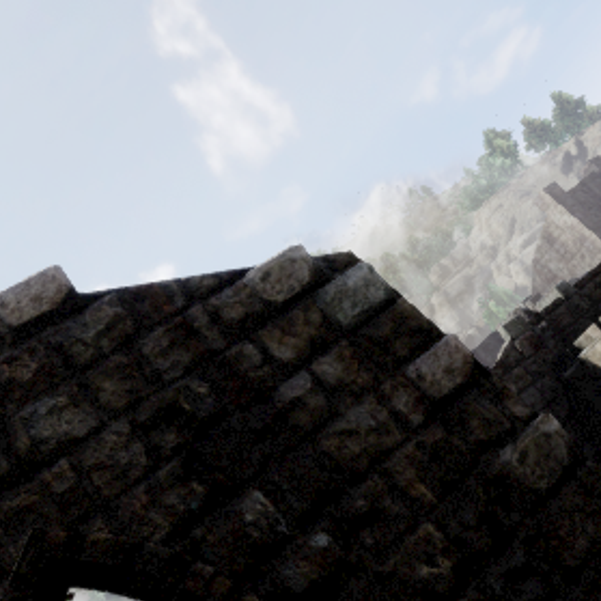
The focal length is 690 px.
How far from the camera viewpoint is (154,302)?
576 cm

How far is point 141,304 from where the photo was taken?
18.8 ft

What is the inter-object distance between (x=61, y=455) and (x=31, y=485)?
269 mm

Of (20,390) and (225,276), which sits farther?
(225,276)

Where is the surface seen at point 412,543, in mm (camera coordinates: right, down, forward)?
(786, 1684, 5190)

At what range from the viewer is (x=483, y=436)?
18.5 ft

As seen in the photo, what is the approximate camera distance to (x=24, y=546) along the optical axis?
15.7 ft

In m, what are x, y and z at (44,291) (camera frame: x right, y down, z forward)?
(-2.08, -0.09, 5.59)

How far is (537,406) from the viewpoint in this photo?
12724 millimetres

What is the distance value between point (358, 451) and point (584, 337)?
8476 mm

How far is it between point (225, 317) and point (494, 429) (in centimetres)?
233

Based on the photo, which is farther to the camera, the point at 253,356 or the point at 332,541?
the point at 253,356

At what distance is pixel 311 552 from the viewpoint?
16.6ft

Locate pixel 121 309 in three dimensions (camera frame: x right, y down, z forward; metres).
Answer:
(-1.47, 0.05, 5.69)

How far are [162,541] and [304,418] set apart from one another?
1.33 m

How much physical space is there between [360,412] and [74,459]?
2.16 metres

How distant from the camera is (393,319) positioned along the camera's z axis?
5994mm

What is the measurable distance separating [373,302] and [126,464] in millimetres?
2370

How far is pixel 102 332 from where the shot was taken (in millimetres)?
5574

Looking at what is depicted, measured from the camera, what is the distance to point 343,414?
5549 millimetres
